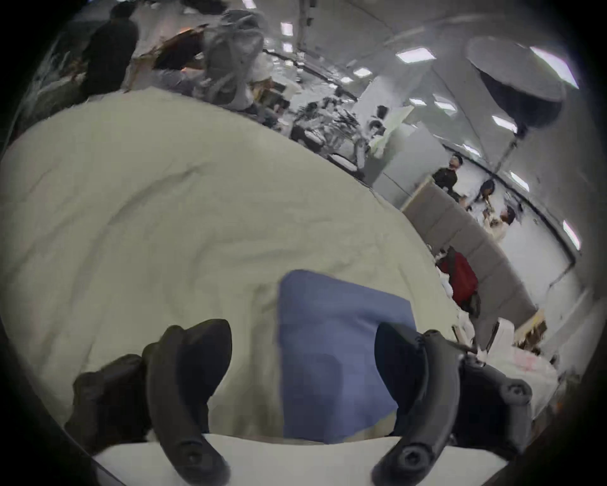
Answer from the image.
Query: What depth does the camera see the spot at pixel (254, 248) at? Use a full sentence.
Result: Along the camera's viewing axis, the spot at pixel (254, 248) is 22.7 cm out.
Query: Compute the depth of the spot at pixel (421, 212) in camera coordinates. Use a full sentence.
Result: Looking through the camera, the spot at pixel (421, 212) is about 109.0 cm away.
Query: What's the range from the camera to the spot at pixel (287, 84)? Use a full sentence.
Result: By my estimate, the spot at pixel (287, 84) is 497.1 cm from the camera.
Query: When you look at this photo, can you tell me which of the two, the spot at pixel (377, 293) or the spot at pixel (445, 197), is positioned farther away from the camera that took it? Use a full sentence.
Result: Of the two, the spot at pixel (377, 293) and the spot at pixel (445, 197), the farther is the spot at pixel (445, 197).
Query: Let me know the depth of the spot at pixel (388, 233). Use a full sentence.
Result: The estimated depth of the spot at pixel (388, 233) from the camera is 62.3 cm.
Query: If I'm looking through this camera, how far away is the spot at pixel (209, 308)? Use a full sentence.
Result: In camera coordinates, the spot at pixel (209, 308) has a depth of 14.8 cm.
